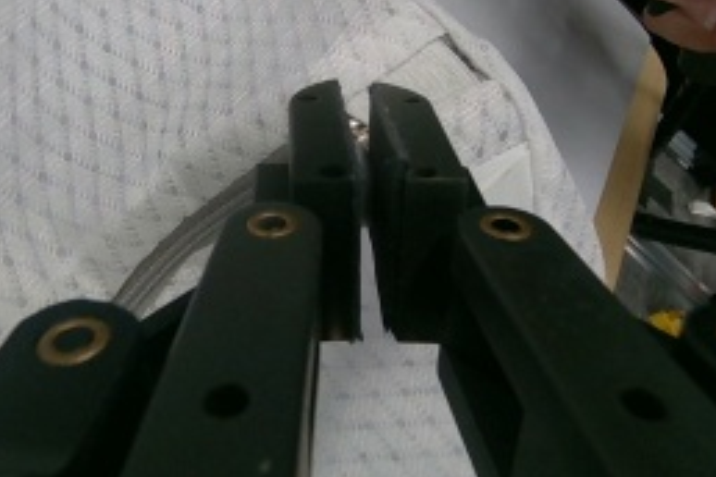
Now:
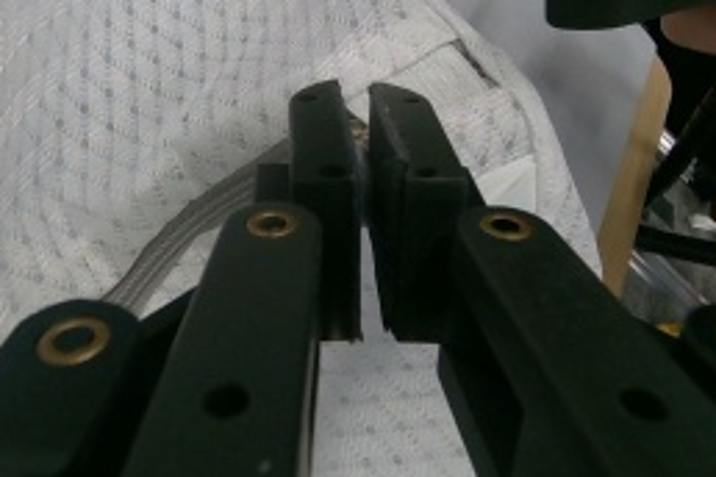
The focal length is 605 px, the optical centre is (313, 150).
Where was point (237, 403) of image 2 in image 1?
on the gripper
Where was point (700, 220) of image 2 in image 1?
[699, 206]
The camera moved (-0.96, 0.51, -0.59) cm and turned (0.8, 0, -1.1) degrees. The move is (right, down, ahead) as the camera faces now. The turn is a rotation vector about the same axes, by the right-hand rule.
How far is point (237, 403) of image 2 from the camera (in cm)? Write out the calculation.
Same point in image 1: it moves with the camera, so can't triangulate
Depth by eye ≈ 5.4 cm
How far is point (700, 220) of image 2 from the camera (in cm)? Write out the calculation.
Same point in image 1: (699, 206)
Lens distortion: small
Corrected for the turn = (699, 206) rotated by (-0.8, 0, 1.1) degrees = (698, 222)
Shift in x = 698 − 700 = -2 px, too small to triangulate
Depth by eye ≈ 147.3 cm
